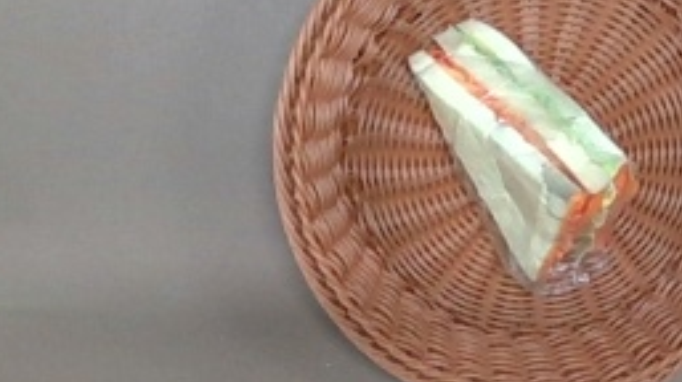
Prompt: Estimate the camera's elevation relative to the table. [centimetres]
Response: 61

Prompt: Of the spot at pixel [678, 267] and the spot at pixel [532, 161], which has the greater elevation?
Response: spot at pixel [532, 161]

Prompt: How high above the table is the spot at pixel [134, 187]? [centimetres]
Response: 0

